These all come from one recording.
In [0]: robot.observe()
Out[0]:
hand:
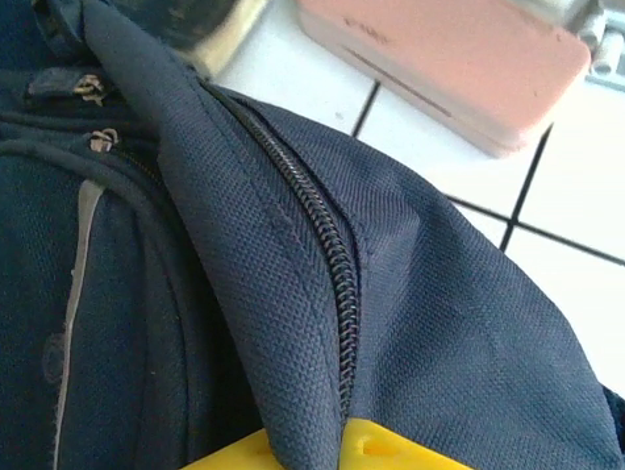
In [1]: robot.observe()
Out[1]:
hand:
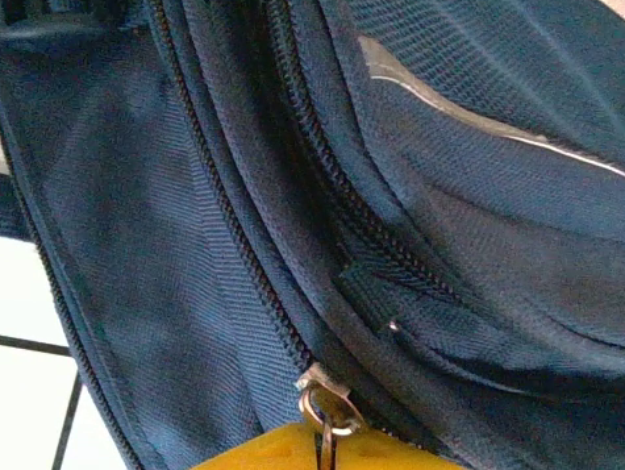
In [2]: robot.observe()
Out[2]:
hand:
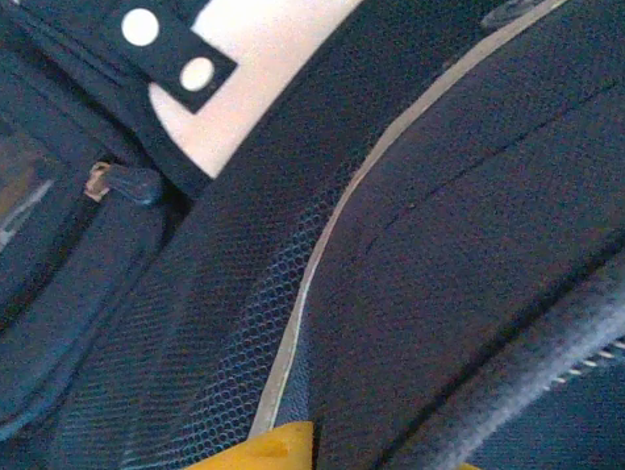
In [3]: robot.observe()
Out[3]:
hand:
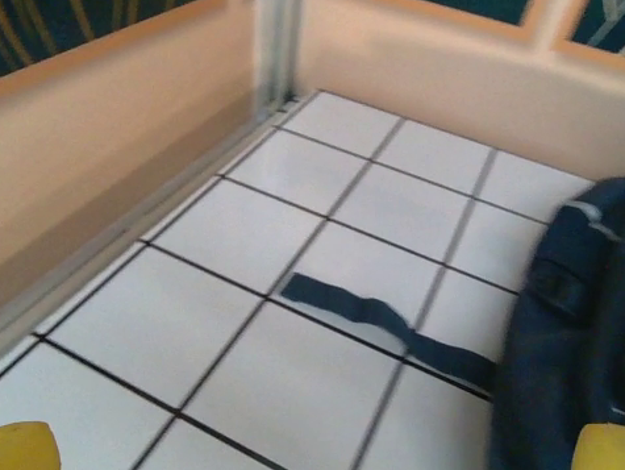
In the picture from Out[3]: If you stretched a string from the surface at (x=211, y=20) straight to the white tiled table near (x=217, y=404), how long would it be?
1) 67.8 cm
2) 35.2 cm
2) 35.2 cm

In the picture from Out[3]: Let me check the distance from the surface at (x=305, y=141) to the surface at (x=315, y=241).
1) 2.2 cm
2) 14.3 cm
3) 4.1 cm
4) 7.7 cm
2) 14.3 cm

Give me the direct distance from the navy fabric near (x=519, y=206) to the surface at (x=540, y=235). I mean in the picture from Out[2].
0.7 cm.

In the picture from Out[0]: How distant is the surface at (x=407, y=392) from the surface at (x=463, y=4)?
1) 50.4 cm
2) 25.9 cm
2) 25.9 cm

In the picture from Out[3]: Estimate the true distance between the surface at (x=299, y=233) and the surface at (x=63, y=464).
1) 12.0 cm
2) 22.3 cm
2) 22.3 cm

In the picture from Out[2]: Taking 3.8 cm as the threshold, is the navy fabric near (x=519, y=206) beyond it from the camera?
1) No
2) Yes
2) Yes

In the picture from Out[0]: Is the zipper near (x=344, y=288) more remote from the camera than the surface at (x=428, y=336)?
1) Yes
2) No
2) No

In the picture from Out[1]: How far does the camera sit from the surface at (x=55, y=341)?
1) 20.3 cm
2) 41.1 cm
1) 20.3 cm

